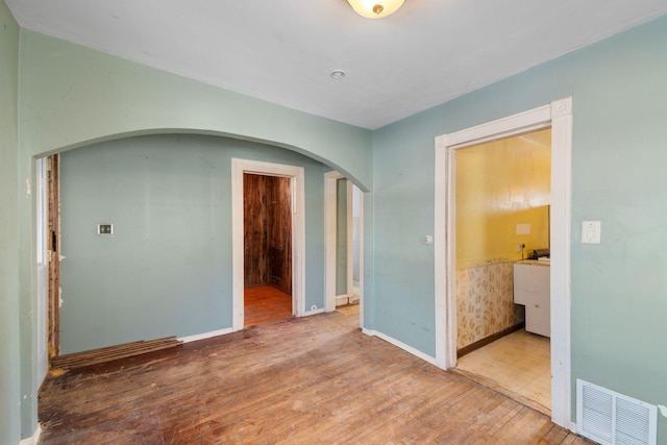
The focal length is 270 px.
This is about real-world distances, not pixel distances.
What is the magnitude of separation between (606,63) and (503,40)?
2.06 feet

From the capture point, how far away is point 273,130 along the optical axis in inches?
96.8

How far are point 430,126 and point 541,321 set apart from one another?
2.64 m

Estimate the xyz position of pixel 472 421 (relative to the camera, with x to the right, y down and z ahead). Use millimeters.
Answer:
(952, 1363, 1834)

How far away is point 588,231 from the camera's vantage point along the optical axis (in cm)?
168

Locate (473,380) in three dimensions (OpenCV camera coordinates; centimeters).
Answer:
(120, 136, 230)

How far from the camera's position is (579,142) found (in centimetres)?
171

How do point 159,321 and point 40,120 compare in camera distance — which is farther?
point 159,321

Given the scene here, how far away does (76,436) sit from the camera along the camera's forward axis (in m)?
1.69

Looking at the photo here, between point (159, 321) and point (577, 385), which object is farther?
point (159, 321)

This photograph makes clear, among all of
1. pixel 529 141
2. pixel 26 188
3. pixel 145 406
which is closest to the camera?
pixel 26 188

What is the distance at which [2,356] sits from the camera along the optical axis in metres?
1.34

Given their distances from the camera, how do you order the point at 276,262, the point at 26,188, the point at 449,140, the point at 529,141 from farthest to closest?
the point at 276,262, the point at 529,141, the point at 449,140, the point at 26,188

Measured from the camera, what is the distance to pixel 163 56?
5.95ft

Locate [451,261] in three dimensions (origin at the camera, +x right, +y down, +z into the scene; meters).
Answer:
(1.10, 0.36, 2.48)

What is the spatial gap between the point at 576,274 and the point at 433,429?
1376 millimetres

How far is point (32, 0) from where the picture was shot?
4.46 ft

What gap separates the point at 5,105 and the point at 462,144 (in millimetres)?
2990

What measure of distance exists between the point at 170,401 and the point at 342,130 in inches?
113

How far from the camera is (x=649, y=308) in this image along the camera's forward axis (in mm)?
1498

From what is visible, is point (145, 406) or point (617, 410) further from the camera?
point (145, 406)

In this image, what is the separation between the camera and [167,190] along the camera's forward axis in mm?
2955

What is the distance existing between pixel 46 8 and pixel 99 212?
5.82ft
